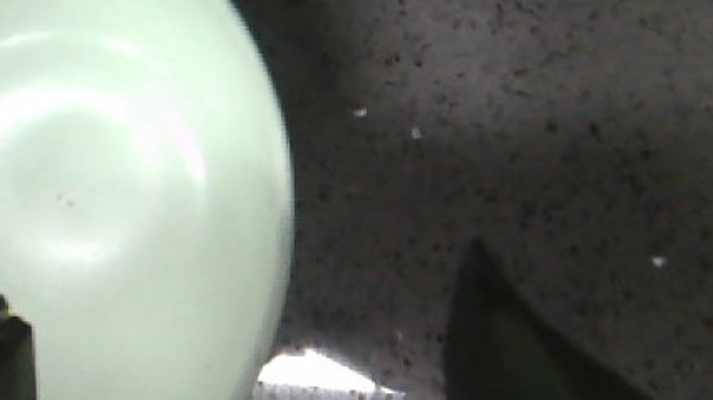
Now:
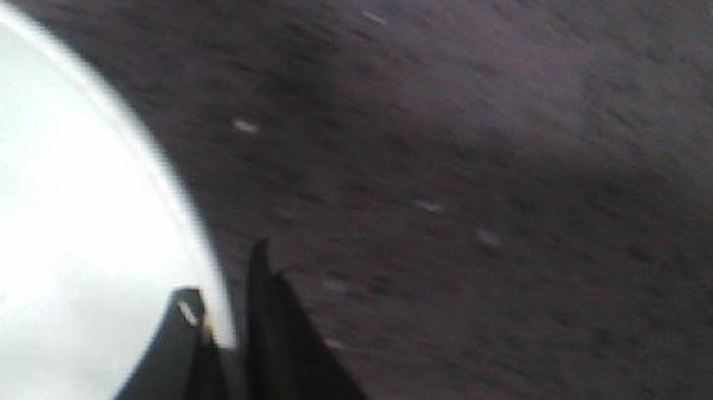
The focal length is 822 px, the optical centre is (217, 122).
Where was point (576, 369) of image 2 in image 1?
[512, 236]
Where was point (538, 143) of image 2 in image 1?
[452, 39]
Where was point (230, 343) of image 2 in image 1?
on the gripper
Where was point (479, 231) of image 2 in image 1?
[411, 126]
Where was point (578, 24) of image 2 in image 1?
out of view
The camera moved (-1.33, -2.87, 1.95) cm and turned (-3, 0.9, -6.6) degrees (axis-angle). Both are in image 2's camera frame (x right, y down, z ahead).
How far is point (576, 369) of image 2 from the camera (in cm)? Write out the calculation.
In image 1: (512, 236)
Lens distortion: small
Corrected for the turn = (512, 236) rotated by (3, -0.9, 6.6) degrees = (483, 224)
Shift in y = 224 - 369 = -145 px
Pixels from centre = 224 - 122 = 102 px
Depth = (focal length × move down - pixels from centre × move ahead) / shift = (822 × (-2.87) - 102 × 1.95) / (-145) = (-2359.14 - 198.9) / (-145) = -2558.04 / (-145) = 17.6 cm
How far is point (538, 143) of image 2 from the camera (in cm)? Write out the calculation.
In image 1: (452, 39)
Lens distortion: small
Corrected for the turn = (452, 39) rotated by (3, -0.9, 6.6) degrees = (450, 23)
Shift in y = 23 - 143 = -120 px
Pixels from centre = 23 - 122 = -99 px
Depth = (focal length × move down - pixels from centre × move ahead) / shift = (822 × (-2.87) - (-99) × 1.95) / (-120) = (-2359.14 - (-193.05)) / (-120) = -2166.09 / (-120) = 18.1 cm
